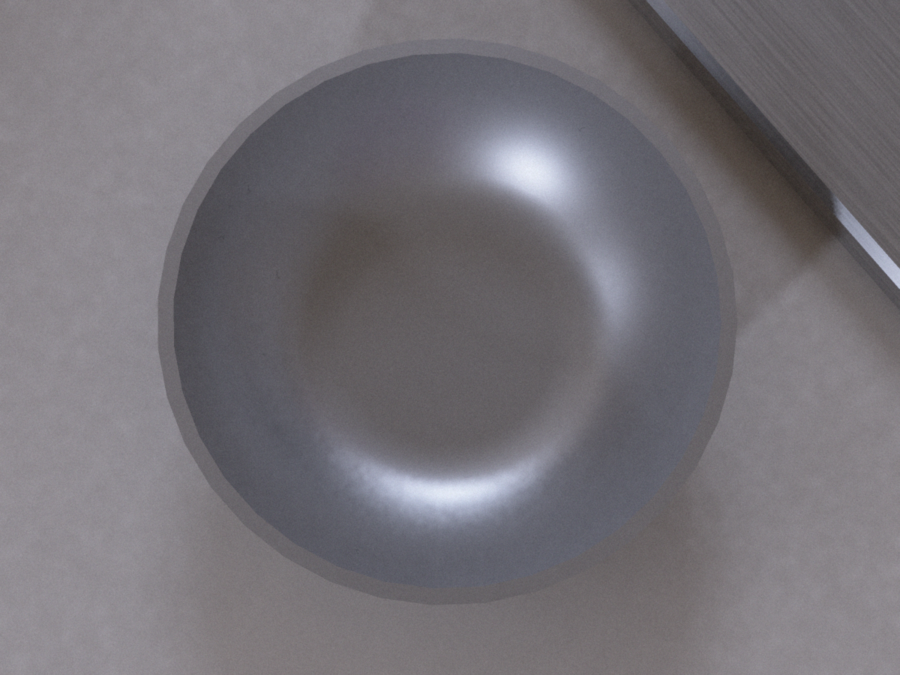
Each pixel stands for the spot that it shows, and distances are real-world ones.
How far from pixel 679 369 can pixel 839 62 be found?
0.075 metres

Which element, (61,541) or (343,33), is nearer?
(61,541)

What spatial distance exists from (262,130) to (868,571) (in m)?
0.148

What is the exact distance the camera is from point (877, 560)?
310mm

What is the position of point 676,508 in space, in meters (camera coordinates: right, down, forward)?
(0.046, 0.035, 0.313)

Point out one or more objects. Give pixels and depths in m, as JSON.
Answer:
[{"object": "bowl", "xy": [447, 322], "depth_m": 0.316}]

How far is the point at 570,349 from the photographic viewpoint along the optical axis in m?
0.315

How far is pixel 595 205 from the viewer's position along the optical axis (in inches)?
12.31

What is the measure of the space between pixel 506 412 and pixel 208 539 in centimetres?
6.5

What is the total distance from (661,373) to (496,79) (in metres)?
0.066

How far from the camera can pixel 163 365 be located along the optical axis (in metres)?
0.287

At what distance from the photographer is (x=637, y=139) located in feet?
0.978

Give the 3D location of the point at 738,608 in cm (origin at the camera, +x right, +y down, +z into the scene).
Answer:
(5.7, 5.4, 30.9)

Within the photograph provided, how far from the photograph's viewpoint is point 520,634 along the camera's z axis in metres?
0.308

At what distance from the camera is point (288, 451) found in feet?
0.996

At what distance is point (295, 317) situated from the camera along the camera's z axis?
0.315 metres

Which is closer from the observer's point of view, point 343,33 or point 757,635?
point 757,635
